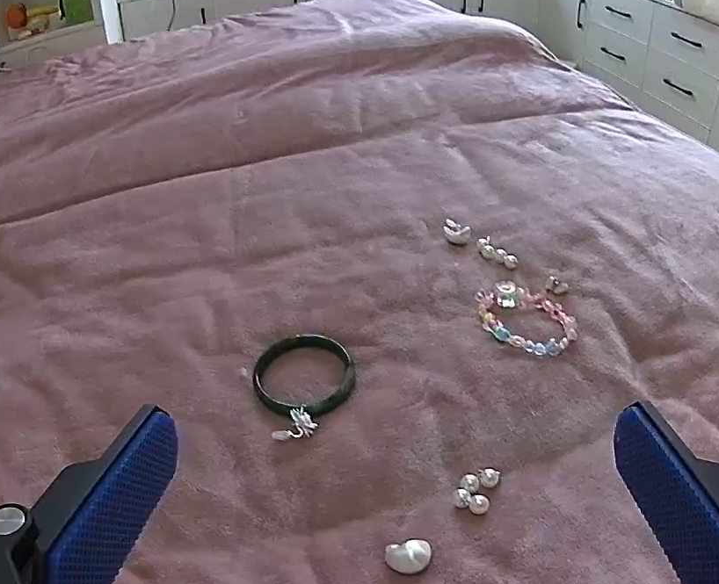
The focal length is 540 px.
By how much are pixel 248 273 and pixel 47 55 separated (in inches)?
56.80

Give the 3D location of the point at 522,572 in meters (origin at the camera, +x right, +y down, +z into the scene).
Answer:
(0.087, 0.157, 0.260)

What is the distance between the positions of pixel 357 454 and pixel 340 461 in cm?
1.2

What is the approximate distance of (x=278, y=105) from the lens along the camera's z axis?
2.423 feet

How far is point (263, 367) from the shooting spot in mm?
394

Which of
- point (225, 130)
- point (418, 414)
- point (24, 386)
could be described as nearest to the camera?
point (418, 414)

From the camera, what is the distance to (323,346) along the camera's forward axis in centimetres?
41.1

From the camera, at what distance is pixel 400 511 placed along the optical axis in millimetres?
304

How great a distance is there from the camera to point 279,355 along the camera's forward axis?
406 millimetres

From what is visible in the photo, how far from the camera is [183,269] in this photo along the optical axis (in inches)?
19.62

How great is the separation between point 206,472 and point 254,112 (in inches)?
21.58

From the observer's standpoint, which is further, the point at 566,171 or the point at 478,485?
the point at 566,171

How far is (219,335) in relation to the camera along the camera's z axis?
42.4 cm

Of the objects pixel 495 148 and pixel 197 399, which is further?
pixel 495 148

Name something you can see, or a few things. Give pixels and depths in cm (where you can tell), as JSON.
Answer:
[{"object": "small silver charm", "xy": [299, 428], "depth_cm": 35.1}, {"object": "pastel bead bracelet", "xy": [526, 322]}, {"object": "dark green bangle", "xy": [303, 375]}]

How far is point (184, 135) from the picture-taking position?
69.9cm

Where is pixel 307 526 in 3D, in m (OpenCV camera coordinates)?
(-0.032, 0.140, 0.299)

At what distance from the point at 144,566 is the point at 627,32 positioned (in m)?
2.060
